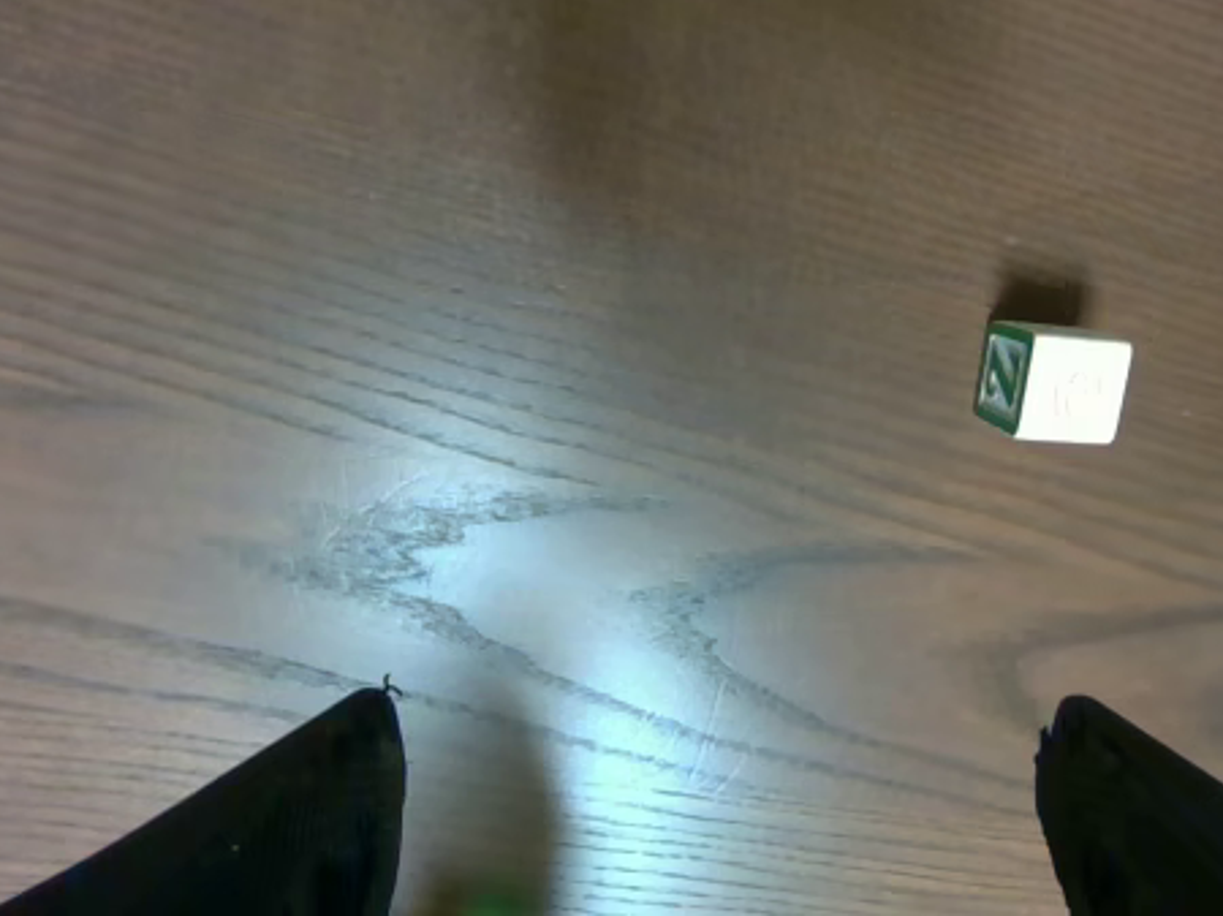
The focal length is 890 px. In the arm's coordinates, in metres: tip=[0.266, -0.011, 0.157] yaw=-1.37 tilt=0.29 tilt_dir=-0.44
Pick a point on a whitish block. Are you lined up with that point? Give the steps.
Whitish block: at (1053, 376)
Going straight down, the gripper lands at: (617, 418)
Error right in the picture ≈ 0.117 m
Error up in the picture ≈ 0.016 m
Picture right, in the arm's axes = (cos(yaw), sin(yaw)) = (cos(-1.37), sin(-1.37)) = (0.199, -0.980)
Picture up, in the arm's axes = (-sin(yaw), cos(yaw)) = (0.980, 0.199)
Move = error right × picture right + error up × picture up = 0.117 × (0.199, -0.980) + 0.016 × (0.980, 0.199) = (0.039, -0.111) m
Target = tip + move = (0.266, -0.011) + (0.039, -0.111) = (0.305, -0.122) m
Length of the move = √(0.039² + (-0.111)²) = 0.118 m
Lined up (within 0.02 m)? 0.118 ≥ 0.02, so no
